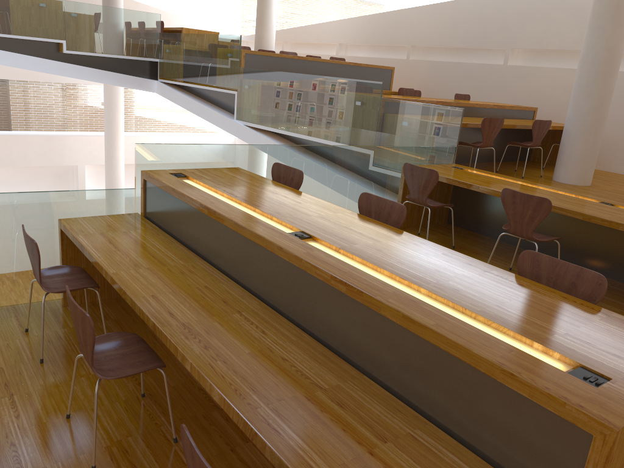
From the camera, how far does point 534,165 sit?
25.2ft

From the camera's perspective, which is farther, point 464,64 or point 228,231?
point 464,64

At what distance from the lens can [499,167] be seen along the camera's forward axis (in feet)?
23.5

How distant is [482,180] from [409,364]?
10.3ft

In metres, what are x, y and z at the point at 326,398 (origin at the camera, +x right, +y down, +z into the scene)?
(0.05, 0.56, 1.85)

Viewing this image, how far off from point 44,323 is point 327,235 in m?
2.00

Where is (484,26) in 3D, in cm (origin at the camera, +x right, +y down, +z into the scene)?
(292, -351, 914)

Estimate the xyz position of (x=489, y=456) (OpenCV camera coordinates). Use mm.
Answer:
(530, 665, 1619)

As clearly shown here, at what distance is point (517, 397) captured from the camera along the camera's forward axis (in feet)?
4.99

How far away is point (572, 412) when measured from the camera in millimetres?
1382

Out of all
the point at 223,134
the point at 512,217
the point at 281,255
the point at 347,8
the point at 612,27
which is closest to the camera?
the point at 281,255

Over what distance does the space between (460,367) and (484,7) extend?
889 centimetres

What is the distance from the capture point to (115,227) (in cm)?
344

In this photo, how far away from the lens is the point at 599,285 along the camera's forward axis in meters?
2.14

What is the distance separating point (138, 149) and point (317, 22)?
10215mm

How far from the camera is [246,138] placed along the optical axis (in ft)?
26.3

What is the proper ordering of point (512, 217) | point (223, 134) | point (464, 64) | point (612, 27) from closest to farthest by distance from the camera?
point (512, 217) → point (612, 27) → point (464, 64) → point (223, 134)

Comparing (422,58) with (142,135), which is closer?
(422,58)

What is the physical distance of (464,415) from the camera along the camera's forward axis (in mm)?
1677

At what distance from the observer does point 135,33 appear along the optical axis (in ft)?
30.9

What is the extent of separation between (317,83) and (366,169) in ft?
7.76

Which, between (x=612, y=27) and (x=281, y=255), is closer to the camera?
(x=281, y=255)

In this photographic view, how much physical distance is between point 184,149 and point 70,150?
11.0m
